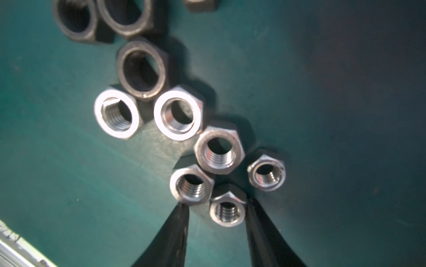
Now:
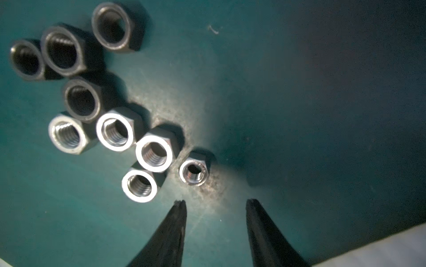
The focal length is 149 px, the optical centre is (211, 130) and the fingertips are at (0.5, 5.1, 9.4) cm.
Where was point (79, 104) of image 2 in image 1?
[134, 76]
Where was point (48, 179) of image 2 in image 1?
[84, 165]
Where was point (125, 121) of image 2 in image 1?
[194, 102]
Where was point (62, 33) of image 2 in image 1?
out of view
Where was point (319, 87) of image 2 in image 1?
out of view
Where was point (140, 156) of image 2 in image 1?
[201, 149]
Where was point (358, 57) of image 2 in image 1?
out of view
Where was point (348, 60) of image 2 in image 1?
out of view
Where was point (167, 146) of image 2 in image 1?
[234, 141]
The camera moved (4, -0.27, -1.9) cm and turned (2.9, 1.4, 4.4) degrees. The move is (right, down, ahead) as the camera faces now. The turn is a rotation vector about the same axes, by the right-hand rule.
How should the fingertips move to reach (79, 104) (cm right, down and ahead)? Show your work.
Match in image 1: (134, 76)
Lens distortion: small
Without the rotation = (134, 76) rotated by (-2.9, -1.4, -4.4) degrees = (127, 90)
Disparity in x = 127 − 79 = 48 px
Pixels from centre = 127 − 211 = -84 px
Depth = (focal length × move right − pixels from centre × move ahead) ÷ disparity = (149 × 4 − (-84) × (-1.9)) ÷ 48 = (596 − 159.6) ÷ 48 = 436.4 ÷ 48 = 9.1 cm
Right of the camera ≈ -8.1 cm
Down from the camera ≈ -1.4 cm
Offset = (right, down, depth) − fingertips = (-8.1, -1.4, 9.1) − (0.5, 5.1, 9.4) = (-8.6, -6.5, -0.3) cm
Between the fingers? no
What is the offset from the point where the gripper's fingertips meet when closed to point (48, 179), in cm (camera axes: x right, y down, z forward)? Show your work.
Match in image 1: (84, 165)
Lens distortion: small
Without the rotation = (84, 165) rotated by (-2.9, -1.4, -4.4) degrees = (79, 184)
Disparity in x = 79 − 48 = 31 px
Pixels from centre = 79 − 211 = -132 px
Depth = (focal length × move right − pixels from centre × move ahead) ÷ disparity = (149 × 4 − (-132) × (-1.9)) ÷ 31 = (596 − 250.8) ÷ 31 = 345.2 ÷ 31 = 11.1 cm
Right of the camera ≈ -12.1 cm
Down from the camera ≈ 3.4 cm
Offset = (right, down, depth) − fingertips = (-12.1, 3.4, 11.1) − (0.5, 5.1, 9.4) = (-12.6, -1.7, 1.7) cm
Between the fingers? no
